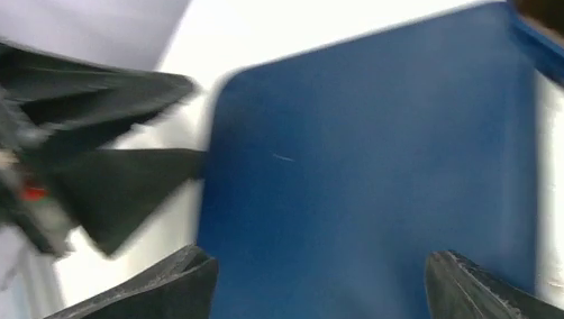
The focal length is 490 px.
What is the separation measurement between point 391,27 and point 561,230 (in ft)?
0.377

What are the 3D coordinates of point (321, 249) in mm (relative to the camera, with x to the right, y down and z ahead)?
(18, 40, 214)

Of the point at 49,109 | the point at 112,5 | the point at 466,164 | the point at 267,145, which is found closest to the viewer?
the point at 466,164

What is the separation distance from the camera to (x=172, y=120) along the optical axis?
339 mm

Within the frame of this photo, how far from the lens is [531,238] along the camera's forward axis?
0.152 metres

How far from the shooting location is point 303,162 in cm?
23.3

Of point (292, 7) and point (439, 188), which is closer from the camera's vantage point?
point (439, 188)

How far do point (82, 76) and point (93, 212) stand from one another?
0.074 m

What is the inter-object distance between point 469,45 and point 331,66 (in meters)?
0.070

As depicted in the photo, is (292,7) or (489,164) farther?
(292,7)

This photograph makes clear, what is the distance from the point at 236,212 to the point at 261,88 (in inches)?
2.71

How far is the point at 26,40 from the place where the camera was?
373 mm

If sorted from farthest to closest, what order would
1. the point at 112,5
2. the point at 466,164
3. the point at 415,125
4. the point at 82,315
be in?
the point at 112,5
the point at 415,125
the point at 466,164
the point at 82,315

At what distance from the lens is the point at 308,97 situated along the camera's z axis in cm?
24.2

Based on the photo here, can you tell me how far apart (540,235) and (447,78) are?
7.0 centimetres

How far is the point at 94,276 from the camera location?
37.1 cm

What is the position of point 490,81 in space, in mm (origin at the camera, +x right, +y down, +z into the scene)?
(76, -29, 174)

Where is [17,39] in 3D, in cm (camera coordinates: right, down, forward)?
(-18.7, -8.4, 37.1)

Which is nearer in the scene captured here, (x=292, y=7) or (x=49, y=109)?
(x=49, y=109)

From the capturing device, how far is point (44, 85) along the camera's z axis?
0.229 meters

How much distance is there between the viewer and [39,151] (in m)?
0.203

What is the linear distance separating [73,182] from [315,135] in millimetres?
136

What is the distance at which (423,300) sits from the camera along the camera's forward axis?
0.174 m
